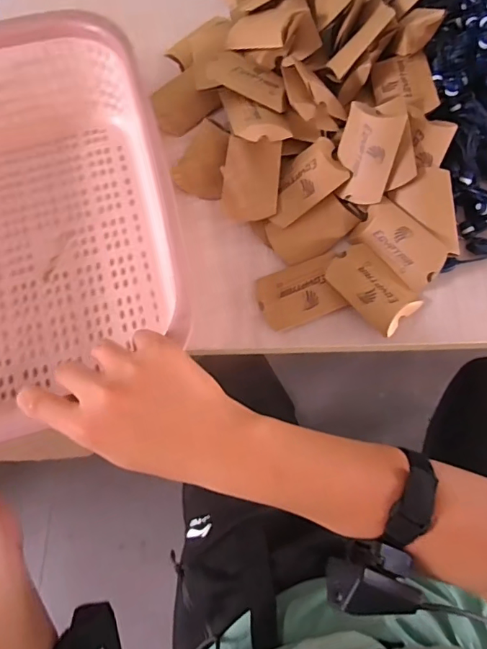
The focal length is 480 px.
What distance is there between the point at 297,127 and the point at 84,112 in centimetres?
23.4

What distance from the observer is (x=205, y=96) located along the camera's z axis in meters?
0.521

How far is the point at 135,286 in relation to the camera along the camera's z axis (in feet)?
1.566

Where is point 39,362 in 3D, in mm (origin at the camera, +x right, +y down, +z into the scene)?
(-184, 33, 464)

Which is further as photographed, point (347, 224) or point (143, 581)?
point (143, 581)

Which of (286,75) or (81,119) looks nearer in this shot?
(286,75)

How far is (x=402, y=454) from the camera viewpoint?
34.4 cm

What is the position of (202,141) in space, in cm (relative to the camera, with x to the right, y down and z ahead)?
(-4.2, -19.8, 51.3)

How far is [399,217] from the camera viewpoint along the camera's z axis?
44.4 cm

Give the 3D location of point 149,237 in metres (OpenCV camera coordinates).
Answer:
(-0.092, -0.090, 0.493)

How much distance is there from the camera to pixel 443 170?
0.427 metres

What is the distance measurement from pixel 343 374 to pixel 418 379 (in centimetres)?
18.0

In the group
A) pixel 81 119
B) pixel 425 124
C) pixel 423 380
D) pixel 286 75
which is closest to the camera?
pixel 425 124

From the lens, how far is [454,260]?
453 mm

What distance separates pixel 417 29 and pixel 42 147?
16.04 inches

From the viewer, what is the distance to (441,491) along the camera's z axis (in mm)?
365

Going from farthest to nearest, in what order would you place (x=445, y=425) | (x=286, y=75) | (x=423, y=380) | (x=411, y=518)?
(x=423, y=380), (x=445, y=425), (x=286, y=75), (x=411, y=518)

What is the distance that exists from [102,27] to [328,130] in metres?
0.228

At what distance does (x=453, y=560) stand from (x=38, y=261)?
0.453 meters

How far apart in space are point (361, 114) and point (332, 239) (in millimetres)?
118

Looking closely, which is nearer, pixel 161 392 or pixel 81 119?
pixel 161 392

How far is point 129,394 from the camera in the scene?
32.0 cm

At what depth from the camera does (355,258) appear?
1.491 ft
